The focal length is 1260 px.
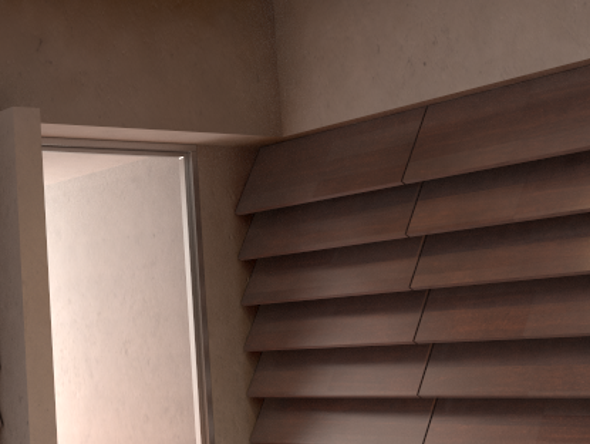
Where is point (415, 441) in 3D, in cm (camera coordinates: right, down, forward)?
(43, 78, 449)

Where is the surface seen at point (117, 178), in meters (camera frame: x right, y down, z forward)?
(-0.70, -0.17, 4.96)

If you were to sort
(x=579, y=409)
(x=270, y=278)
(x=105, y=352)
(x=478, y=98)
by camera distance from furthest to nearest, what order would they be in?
(x=270, y=278) > (x=105, y=352) > (x=478, y=98) > (x=579, y=409)

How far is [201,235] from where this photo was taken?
5.16 meters

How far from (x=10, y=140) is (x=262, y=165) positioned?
56.9 inches

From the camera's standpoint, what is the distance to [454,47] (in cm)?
445

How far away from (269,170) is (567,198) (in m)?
1.57

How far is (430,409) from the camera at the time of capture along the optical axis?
452 centimetres

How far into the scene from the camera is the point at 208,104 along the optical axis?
493cm

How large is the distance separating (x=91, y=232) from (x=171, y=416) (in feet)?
2.64

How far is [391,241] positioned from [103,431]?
132 cm

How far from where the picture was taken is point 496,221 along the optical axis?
4.20 metres

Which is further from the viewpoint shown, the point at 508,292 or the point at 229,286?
the point at 229,286

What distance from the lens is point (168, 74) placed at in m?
4.82

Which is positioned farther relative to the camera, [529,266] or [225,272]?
[225,272]

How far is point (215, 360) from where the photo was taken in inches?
202

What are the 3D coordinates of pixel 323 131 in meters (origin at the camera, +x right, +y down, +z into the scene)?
(0.11, -0.36, 5.09)

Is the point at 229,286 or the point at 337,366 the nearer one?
the point at 337,366

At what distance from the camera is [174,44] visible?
4.86 metres

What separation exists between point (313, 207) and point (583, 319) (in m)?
1.40

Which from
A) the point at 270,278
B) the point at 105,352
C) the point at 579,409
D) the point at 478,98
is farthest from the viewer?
the point at 270,278

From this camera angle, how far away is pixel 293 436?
16.4 ft

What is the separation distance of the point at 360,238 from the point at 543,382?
94 centimetres
